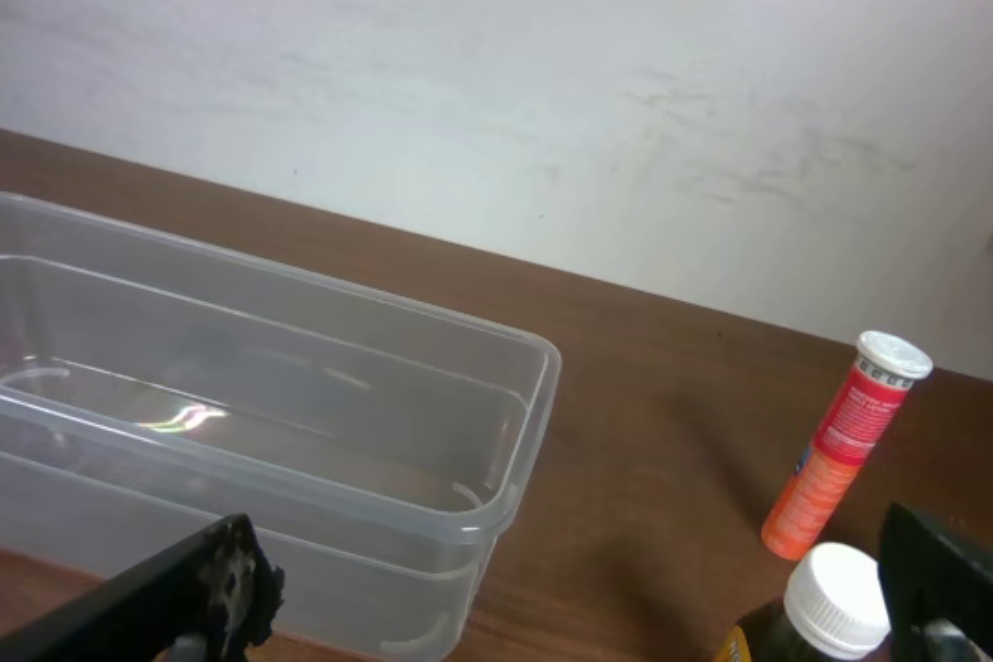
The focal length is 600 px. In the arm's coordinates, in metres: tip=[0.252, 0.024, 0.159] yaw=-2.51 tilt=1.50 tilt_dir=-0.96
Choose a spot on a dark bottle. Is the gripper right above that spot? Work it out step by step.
Dark bottle: pixel (819, 626)
Spot straight below the gripper: below the image
Gap right in the image ≈ 0.098 m
Gap up in the image ≈ 0.046 m
Image right, in the arm's axes = (cos(yaw), sin(yaw)) = (cos(-2.51), sin(-2.51)) = (-0.807, -0.590)
Image up, in the arm's axes = (-sin(yaw), cos(yaw)) = (0.590, -0.807)
Move = gap right · image right + gap up · image up = 0.098 · (-0.807, -0.590) + 0.046 · (0.590, -0.807) = (-0.052, -0.095) m
Target = tip + move = (0.252, 0.024) + (-0.052, -0.095) = (0.200, -0.071) m
Distance to move = √((-0.052)² + (-0.095)²) = 0.108 m
Lined up (within 0.02 m)? 0.108 ≥ 0.02, so no
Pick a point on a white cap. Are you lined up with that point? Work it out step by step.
White cap: pixel (885, 348)
Spot straight below the gripper: below the image
Gap right in the image ≈ 0.170 m
Gap up in the image ≈ 0.175 m
Image right, in the arm's axes = (cos(yaw), sin(yaw)) = (cos(-2.51), sin(-2.51)) = (-0.807, -0.590)
Image up, in the arm's axes = (-sin(yaw), cos(yaw)) = (0.590, -0.807)
Move = gap right · image right + gap up · image up = 0.170 · (-0.807, -0.590) + 0.175 · (0.590, -0.807) = (-0.034, -0.242) m
Target = tip + move = (0.252, 0.024) + (-0.034, -0.242) = (0.218, -0.218) m
Distance to move = √((-0.034)² + (-0.242)²) = 0.244 m
Lined up (within 0.02 m)? 0.244 ≥ 0.02, so no
